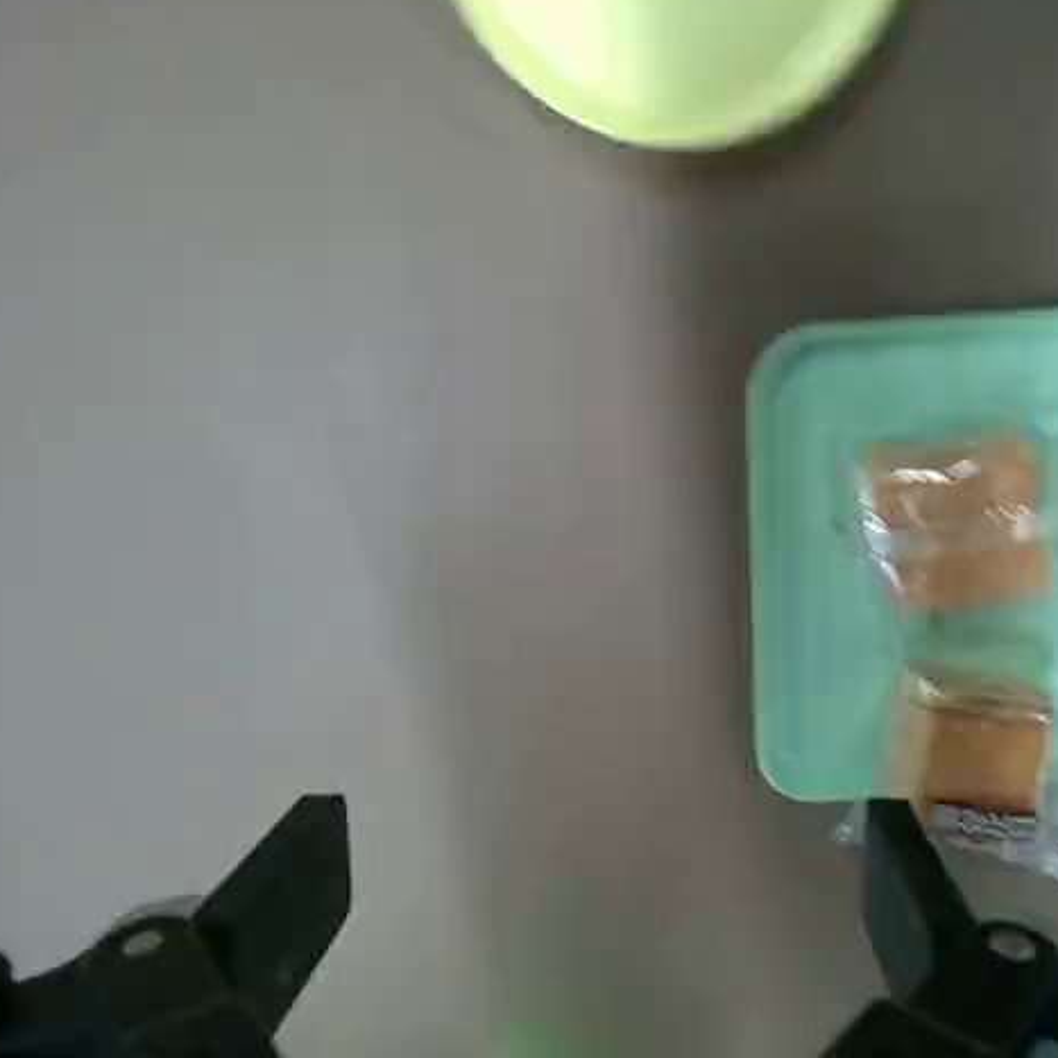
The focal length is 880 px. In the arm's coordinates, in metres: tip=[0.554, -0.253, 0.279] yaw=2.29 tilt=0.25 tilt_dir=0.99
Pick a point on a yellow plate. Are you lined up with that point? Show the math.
Yellow plate: pixel (662, 60)
Where the gripper would land: (609, 424)
Error right in the image ≈ 0.026 m
Error up in the image ≈ 0.154 m
Image right, in the arm's axes = (cos(yaw), sin(yaw)) = (cos(2.29), sin(2.29)) = (-0.659, 0.752)
Image up, in the arm's axes = (-sin(yaw), cos(yaw)) = (-0.752, -0.659)
Move = error right · image right + error up · image up = 0.026 · (-0.659, 0.752) + 0.154 · (-0.752, -0.659) = (-0.133, -0.082) m
Goal = tip + move = (0.554, -0.253) + (-0.133, -0.082) = (0.421, -0.335) m
Length of the move = √((-0.133)² + (-0.082)²) = 0.156 m
Lined up (within 0.02 m)? 0.156 ≥ 0.02, so no
